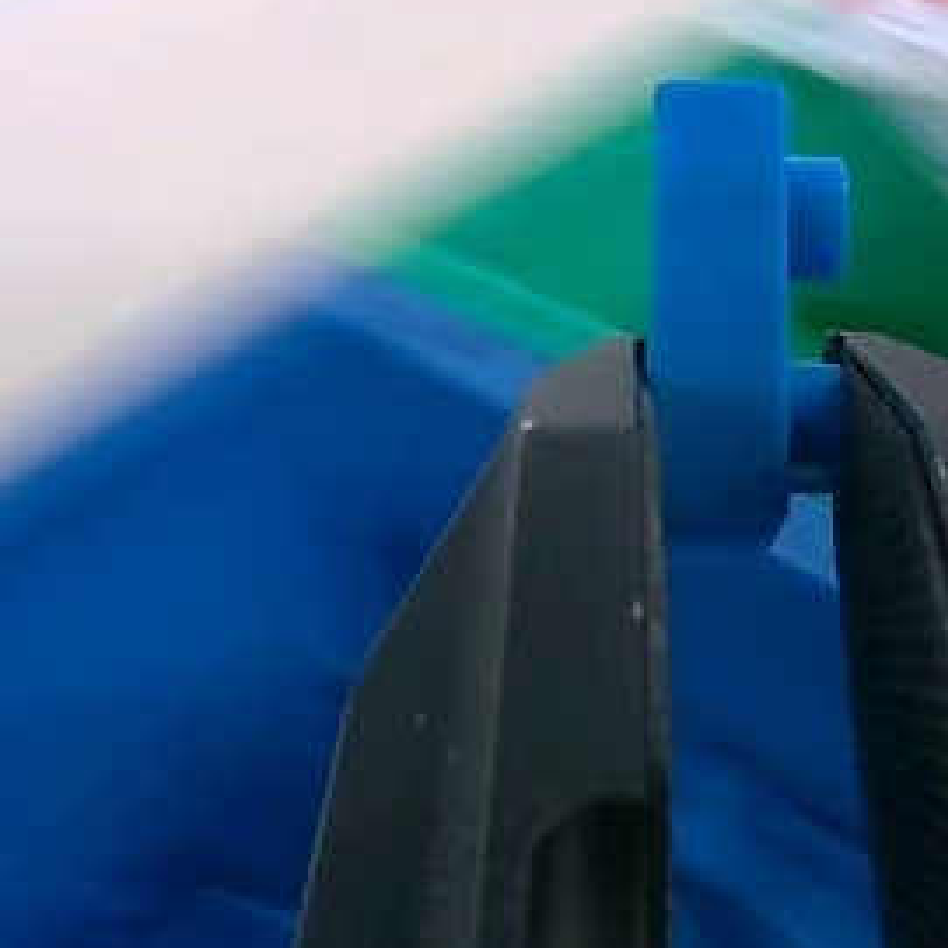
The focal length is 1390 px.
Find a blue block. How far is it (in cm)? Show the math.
Location: (725, 295)
Opposite edges: (742, 543), (750, 78)
Size in the image = √((750 - 742)² + (543 - 78)²) = 465 px
True size ≈ 3.3 cm
Distance = focal length × true size / size in the image = 1390 × 3.3 / 465 = 9.9 cm
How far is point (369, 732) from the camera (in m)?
0.064
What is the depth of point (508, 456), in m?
0.078
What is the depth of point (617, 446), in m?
0.077
